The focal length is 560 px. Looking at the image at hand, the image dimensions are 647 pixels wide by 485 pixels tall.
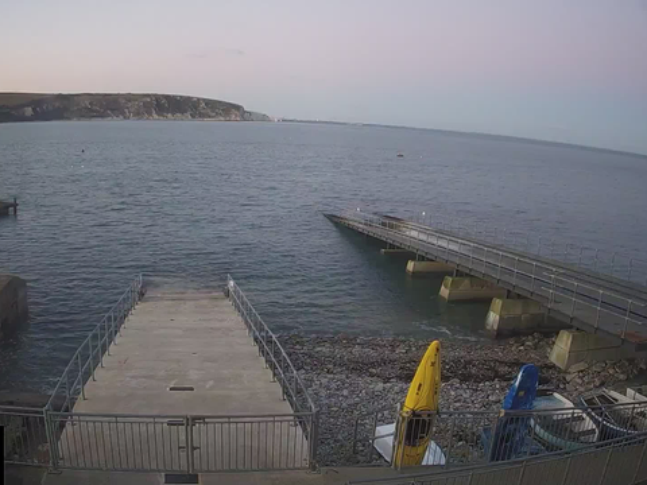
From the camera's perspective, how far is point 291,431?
436 inches

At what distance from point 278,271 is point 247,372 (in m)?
24.2

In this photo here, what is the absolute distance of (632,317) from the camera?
2325 centimetres

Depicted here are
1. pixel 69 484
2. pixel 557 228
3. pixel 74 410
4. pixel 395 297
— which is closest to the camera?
pixel 69 484

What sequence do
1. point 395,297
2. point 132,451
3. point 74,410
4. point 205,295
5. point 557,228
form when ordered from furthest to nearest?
point 557,228
point 395,297
point 205,295
point 74,410
point 132,451

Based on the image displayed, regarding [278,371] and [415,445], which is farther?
[278,371]

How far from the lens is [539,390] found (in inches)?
799

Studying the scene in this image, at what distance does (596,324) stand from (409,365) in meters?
7.37

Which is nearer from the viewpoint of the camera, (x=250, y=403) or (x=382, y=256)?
(x=250, y=403)

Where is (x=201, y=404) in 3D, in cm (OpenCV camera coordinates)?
(-275, 366, 1247)

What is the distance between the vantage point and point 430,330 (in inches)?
1117

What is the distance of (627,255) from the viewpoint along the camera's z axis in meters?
50.9

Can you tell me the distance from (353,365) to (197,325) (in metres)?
7.10

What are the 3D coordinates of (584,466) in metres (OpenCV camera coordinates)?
(4.11, 3.54, 9.09)

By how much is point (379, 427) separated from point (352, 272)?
23.5 metres

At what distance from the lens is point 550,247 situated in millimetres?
51002

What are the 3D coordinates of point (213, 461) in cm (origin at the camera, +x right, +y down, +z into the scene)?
(-195, 388, 981)

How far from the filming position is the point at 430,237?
40379mm

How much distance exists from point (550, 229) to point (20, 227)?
5255 centimetres

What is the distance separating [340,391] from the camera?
19.8 m

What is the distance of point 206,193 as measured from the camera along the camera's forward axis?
74.2 m

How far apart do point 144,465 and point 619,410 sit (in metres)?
12.1

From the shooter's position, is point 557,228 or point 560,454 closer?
point 560,454
